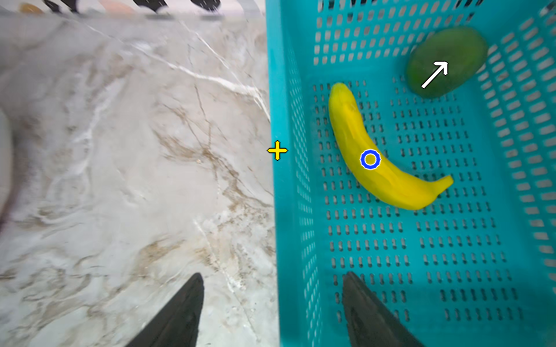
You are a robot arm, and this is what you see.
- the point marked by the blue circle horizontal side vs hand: right
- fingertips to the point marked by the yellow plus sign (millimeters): 71
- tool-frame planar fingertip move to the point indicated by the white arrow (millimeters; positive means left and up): -169, 91
